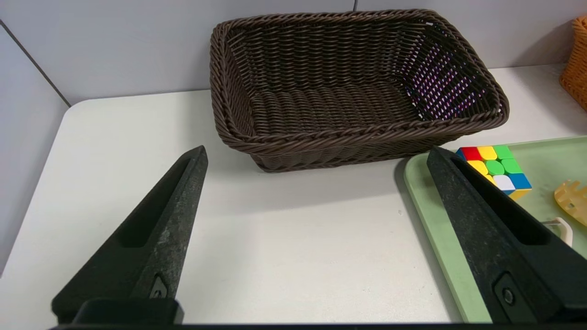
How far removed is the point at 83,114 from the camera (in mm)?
410

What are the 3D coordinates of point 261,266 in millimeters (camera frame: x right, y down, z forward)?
(-30, 105, 298)

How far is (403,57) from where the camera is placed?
1.383 feet

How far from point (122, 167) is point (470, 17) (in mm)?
506

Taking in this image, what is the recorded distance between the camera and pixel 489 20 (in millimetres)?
418

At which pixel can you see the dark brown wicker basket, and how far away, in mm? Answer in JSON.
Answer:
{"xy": [348, 86], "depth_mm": 437}

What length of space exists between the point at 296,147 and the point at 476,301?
0.23 meters

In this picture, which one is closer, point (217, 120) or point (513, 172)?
point (217, 120)

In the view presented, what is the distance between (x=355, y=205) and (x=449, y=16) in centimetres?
29.5

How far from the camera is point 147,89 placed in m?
0.43

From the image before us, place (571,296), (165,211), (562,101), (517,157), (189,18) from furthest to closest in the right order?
(562,101) → (517,157) → (189,18) → (165,211) → (571,296)

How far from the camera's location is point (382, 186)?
1.160ft

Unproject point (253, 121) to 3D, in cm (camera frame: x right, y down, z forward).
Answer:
(-5.0, -5.4, 39.1)

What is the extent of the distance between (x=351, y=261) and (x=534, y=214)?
0.728 ft

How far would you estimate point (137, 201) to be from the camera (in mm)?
336

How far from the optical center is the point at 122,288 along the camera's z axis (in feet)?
0.21

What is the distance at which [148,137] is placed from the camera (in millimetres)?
390

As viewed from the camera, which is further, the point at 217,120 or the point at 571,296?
the point at 217,120
